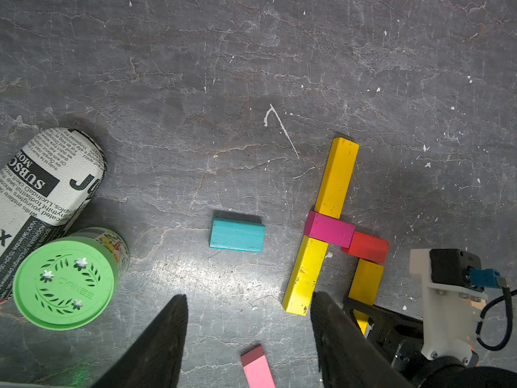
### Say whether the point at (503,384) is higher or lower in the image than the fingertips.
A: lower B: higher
A

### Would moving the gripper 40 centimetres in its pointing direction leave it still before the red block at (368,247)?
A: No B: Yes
A

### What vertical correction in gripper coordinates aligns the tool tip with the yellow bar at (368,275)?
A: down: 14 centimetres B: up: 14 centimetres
A

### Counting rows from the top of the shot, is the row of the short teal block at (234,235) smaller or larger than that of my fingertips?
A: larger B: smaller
B

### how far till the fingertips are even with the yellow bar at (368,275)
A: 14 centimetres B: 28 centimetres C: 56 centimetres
A

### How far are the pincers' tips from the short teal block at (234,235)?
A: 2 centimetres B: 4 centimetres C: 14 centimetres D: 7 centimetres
C

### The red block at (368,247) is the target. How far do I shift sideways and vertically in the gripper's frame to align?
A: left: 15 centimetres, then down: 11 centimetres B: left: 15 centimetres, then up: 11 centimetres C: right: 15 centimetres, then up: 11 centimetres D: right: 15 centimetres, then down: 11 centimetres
D

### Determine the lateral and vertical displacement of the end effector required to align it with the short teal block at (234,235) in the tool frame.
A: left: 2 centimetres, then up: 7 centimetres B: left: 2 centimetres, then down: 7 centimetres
B

